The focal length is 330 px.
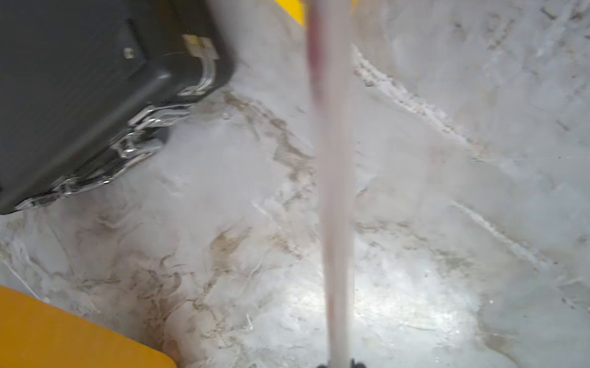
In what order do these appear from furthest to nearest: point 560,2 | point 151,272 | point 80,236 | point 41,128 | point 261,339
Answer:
point 80,236
point 151,272
point 261,339
point 41,128
point 560,2

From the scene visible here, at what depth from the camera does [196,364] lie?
392 mm

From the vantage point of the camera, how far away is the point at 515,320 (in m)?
0.199

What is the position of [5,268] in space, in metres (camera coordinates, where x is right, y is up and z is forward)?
(-0.428, -0.121, 0.565)

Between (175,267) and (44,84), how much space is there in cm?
18.2

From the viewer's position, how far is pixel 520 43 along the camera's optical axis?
164 millimetres

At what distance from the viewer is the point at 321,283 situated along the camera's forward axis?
0.271 meters

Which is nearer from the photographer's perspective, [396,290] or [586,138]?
[586,138]

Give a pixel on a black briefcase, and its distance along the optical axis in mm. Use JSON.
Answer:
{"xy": [29, 26], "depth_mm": 265}

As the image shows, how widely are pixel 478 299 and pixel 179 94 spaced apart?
0.239 m

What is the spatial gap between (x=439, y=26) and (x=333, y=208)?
0.129 m

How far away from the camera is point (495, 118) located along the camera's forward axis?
0.584 feet

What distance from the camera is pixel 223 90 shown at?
0.271 m

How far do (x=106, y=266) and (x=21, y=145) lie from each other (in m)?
0.164

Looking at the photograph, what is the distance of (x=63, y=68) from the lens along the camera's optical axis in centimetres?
25.7

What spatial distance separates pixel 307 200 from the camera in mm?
258

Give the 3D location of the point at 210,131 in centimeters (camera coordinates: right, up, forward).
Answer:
(-6.7, 4.0, 28.9)

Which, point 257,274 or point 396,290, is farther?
point 257,274
